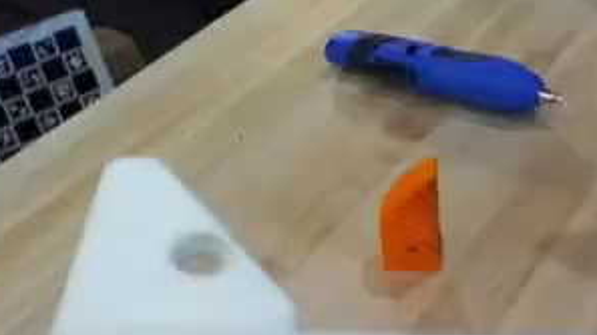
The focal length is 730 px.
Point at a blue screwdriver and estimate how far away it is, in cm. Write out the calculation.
Pixel: (435, 71)
Endpoints: (325, 42), (555, 100)
Apparent size = √((555 − 325)² + (100 − 42)²) = 237 px
True size ≈ 22.0 cm
Depth = focal length × true size ÷ apparent size = 730 × 22.0 ÷ 237 = 67.8 cm
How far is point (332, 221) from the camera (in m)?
0.556
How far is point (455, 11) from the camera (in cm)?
78.8
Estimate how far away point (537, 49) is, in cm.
70.9
